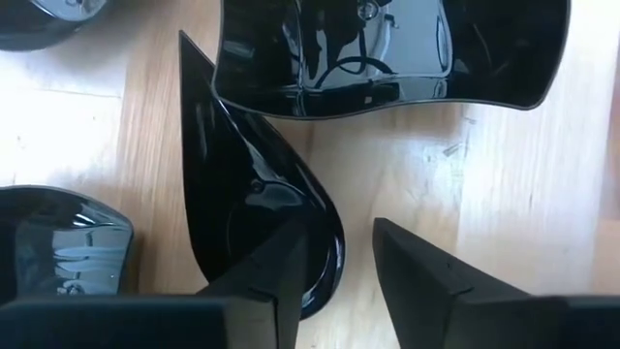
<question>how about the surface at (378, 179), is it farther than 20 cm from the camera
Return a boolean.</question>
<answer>false</answer>
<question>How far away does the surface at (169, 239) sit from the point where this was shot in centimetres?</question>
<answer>approx. 12.1 cm</answer>
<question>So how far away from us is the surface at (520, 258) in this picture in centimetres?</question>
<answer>approx. 10.7 cm</answer>
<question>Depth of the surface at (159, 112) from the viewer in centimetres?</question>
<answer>approx. 12.2 cm</answer>
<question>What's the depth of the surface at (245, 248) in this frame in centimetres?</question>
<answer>approx. 11.0 cm</answer>
